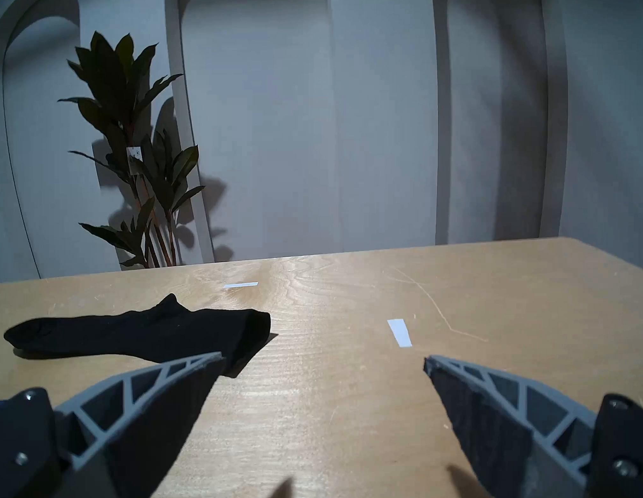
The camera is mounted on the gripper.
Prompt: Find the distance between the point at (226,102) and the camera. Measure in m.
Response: The point at (226,102) sits about 1.66 m away.

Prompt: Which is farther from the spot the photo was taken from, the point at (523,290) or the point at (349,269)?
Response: The point at (349,269), I'd say.

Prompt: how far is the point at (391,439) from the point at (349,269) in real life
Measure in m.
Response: ~0.27 m

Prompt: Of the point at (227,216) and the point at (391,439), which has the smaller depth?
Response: The nearer one is the point at (391,439).

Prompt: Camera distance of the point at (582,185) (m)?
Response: That's 1.63 m.

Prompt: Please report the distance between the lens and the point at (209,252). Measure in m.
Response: Roughly 1.81 m from the viewpoint.

